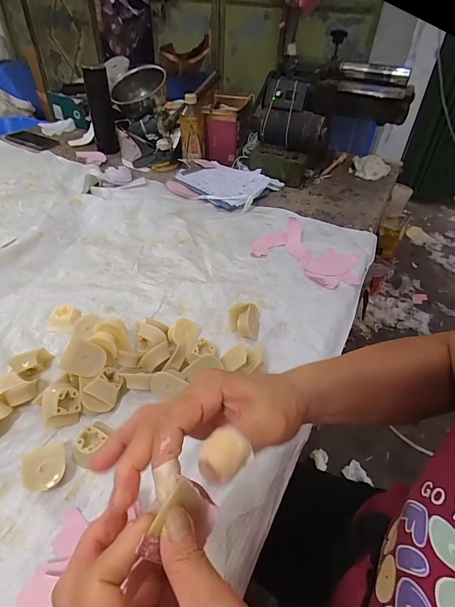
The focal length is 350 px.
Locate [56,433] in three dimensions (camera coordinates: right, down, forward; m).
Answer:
(-0.201, 0.152, 0.406)

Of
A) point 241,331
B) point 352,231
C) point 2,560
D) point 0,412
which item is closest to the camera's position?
point 2,560

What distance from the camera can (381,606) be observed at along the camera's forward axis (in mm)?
229

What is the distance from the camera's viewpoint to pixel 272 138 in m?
0.914

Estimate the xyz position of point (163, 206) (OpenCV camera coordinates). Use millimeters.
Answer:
(-142, -214, 764)

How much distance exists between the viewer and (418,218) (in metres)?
2.217

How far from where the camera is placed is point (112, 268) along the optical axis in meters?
0.634

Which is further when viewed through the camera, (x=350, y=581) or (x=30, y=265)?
(x=30, y=265)

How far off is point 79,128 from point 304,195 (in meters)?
0.832

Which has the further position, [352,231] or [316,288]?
[352,231]

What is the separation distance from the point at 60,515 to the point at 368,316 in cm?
146.0

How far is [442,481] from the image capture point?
225 millimetres

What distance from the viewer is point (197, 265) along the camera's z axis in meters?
0.652

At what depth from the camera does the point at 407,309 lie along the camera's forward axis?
1.602 metres

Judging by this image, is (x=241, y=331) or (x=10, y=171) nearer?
(x=241, y=331)

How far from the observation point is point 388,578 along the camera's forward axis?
232mm

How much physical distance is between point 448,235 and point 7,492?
8.183 ft

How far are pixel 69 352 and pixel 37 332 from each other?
13.4 cm

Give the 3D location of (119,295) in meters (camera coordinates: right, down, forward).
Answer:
(-0.182, -0.014, 0.585)

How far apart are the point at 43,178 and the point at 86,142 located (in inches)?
10.86

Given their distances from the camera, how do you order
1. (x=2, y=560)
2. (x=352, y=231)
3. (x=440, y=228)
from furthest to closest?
(x=440, y=228), (x=352, y=231), (x=2, y=560)

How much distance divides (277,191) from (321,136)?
179 mm

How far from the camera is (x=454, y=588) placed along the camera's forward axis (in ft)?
0.623
